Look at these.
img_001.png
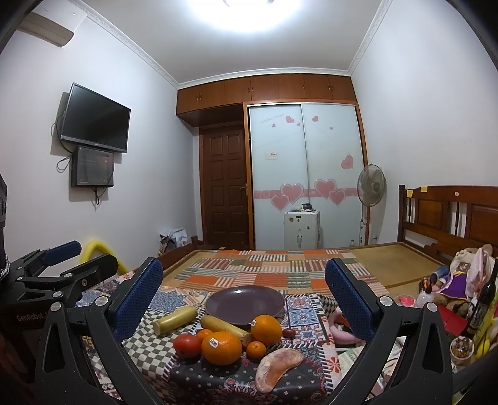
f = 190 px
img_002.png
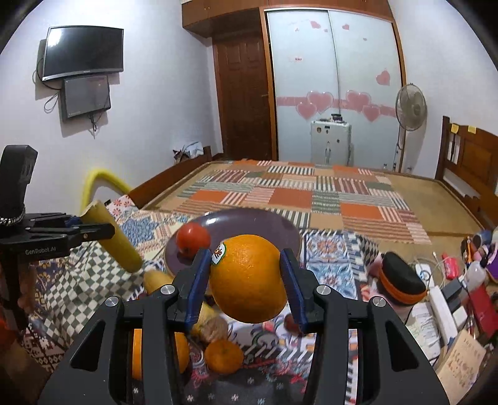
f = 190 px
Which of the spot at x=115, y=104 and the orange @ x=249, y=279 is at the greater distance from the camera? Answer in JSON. {"value": "spot at x=115, y=104"}
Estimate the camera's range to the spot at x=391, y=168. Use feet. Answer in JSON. {"value_ft": 5.5}
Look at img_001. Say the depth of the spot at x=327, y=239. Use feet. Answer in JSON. {"value_ft": 7.3}
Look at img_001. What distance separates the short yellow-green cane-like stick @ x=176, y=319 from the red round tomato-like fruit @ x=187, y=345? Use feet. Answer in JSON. {"value_ft": 0.4}
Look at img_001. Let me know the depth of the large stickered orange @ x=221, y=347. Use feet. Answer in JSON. {"value_ft": 0.8}
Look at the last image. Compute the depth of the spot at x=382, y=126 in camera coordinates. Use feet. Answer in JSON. {"value_ft": 5.0}
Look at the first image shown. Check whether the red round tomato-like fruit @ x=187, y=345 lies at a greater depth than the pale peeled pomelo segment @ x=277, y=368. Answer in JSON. {"value": true}
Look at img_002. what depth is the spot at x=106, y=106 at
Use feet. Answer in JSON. {"value_ft": 3.3}
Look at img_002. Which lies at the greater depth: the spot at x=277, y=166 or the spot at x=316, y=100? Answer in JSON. {"value": "spot at x=316, y=100"}
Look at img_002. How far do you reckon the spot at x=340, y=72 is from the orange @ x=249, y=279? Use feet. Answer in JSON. {"value_ft": 7.2}
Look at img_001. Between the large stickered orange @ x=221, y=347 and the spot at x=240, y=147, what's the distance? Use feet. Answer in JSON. {"value_ft": 9.8}
